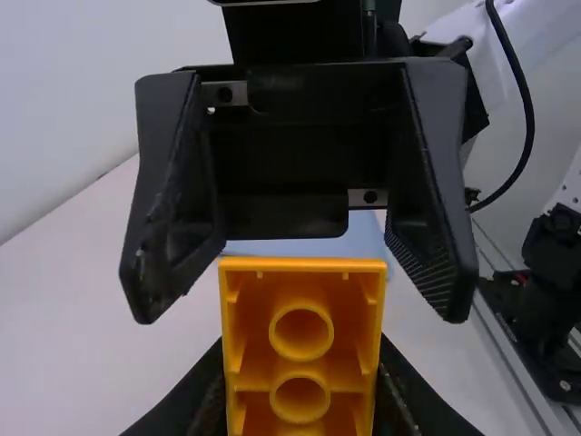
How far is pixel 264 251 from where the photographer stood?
0.565 metres

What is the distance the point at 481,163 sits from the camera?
0.878 m

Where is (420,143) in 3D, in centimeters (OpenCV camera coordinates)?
(3.1, -2.0, 9.0)

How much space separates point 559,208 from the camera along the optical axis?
0.374 m

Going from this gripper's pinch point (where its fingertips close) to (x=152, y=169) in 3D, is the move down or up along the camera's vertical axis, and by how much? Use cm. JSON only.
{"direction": "up", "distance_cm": 4.7}

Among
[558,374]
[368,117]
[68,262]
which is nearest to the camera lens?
[368,117]

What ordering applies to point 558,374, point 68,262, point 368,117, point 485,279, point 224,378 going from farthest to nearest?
point 485,279
point 68,262
point 558,374
point 368,117
point 224,378

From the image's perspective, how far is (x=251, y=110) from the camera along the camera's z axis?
0.128 meters

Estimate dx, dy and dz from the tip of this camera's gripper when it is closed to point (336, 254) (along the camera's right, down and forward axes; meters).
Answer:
(0.065, 0.022, 0.513)

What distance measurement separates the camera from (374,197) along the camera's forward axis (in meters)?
0.147

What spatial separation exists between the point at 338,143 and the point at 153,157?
0.231 ft

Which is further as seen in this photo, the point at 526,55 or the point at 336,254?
the point at 336,254

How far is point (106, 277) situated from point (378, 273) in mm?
475

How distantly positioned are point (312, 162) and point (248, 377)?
0.085 meters

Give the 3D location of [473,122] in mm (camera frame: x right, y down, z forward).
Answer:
(115, -65, 232)

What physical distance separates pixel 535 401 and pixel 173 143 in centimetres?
48.1

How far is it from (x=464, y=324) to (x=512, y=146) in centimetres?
55.4

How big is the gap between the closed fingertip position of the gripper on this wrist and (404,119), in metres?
0.075

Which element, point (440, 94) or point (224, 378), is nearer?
point (224, 378)

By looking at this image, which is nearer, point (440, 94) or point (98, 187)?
point (440, 94)

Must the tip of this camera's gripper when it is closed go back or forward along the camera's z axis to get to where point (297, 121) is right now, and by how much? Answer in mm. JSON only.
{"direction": "forward", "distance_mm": 34}

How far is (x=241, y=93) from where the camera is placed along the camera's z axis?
5.00 inches

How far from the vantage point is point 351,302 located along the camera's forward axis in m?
0.080

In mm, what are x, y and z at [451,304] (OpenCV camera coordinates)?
(31, 17, 72)

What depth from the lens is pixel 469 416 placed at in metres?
0.377

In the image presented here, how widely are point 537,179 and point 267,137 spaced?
0.981 metres

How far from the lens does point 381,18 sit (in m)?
0.199
